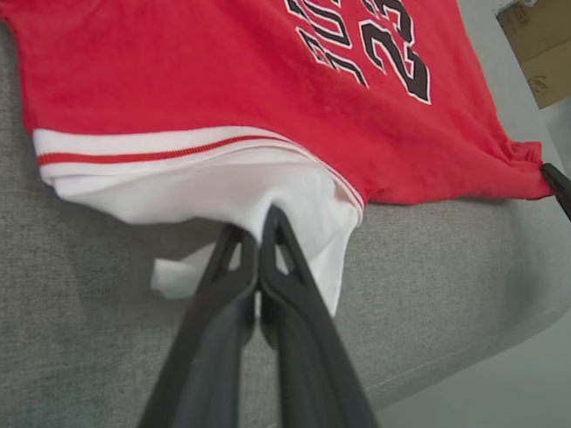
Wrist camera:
Operator: What depth does the camera see the point at (64, 245) at? In centimeters, please.
Robot: Approximately 12.6cm.
Operator: From this vantage point, how far off is the point at (16, 219)? In centimeters, please.
Robot: Estimated at 11.7cm.
Operator: Distance to the point at (459, 392) exceeds distance to the point at (375, 280) by how much? In centimeters, please.
Robot: Roughly 52.2cm farther from the camera.
Operator: So which is further, the point at (34, 231) or the point at (526, 288)?
Robot: That's the point at (526, 288).
